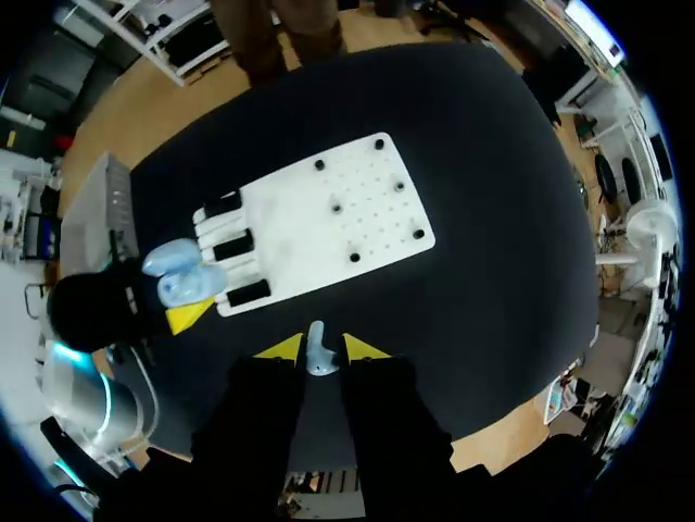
Depth of the spot at (159, 360) from the viewer, in millimetres?
Answer:
303
How far back from the lens is the spot at (353, 231), in millimetres?
Answer:
269
The spot at (316, 232) is how far from the spot at (503, 151), in millimetres?
Answer:
308
Let me check the distance from the spot at (353, 231) to the spot at (441, 386). (in millimetres)
Answer:
248
depth of the spot at (503, 151)
(in millimetres)
Answer:
253
For this image, determine the depth of the spot at (319, 104). (in millimetres)
Answer:
284
Find the depth of the spot at (413, 199). (in millimetres)
Answer:
262
